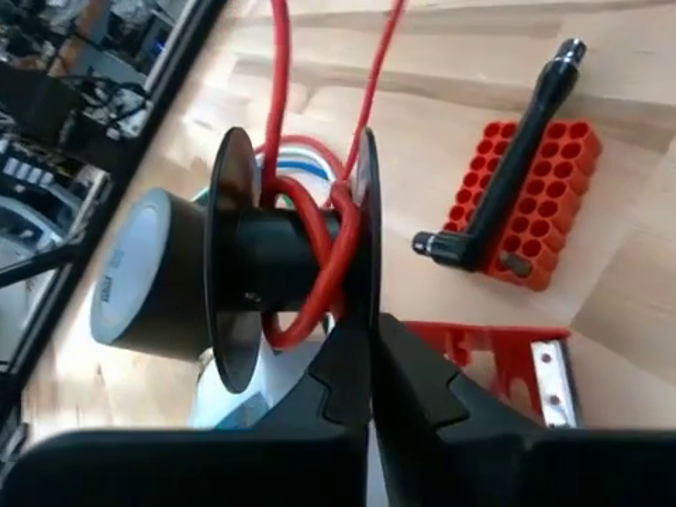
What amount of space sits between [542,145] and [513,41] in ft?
0.26

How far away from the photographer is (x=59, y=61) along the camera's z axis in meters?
1.71

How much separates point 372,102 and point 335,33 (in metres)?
0.10

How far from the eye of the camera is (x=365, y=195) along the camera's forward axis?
0.364 ft

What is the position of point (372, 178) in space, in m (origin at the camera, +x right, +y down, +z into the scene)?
(0.008, -0.018, 0.107)

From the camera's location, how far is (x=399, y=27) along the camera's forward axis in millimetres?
298

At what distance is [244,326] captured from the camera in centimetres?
12.3

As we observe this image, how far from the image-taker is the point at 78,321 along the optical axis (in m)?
0.56

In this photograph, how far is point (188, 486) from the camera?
0.112 ft

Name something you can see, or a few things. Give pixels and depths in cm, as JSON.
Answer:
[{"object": "black spool", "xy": [268, 258], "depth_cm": 11.6}]

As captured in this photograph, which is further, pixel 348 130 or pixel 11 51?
pixel 11 51

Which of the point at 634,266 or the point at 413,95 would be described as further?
the point at 413,95

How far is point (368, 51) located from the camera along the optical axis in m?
0.31

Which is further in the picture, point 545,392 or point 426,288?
point 426,288

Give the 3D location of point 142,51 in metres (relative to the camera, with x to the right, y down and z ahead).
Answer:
(-0.976, -1.012, 2.239)

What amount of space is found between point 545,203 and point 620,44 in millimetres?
79

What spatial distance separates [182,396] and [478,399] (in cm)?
30.9

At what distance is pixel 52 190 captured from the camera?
1.97m
